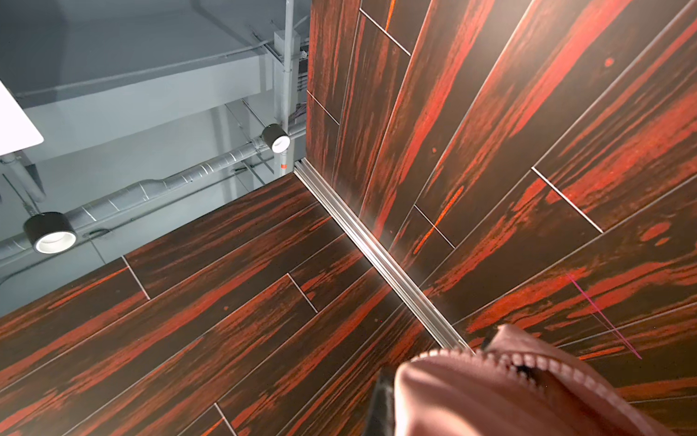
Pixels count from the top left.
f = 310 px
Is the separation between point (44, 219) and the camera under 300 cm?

Yes.

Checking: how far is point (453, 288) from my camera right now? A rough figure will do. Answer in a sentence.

It's roughly 64 cm from the lens.

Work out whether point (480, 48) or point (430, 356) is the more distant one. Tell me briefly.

Point (480, 48), by depth.

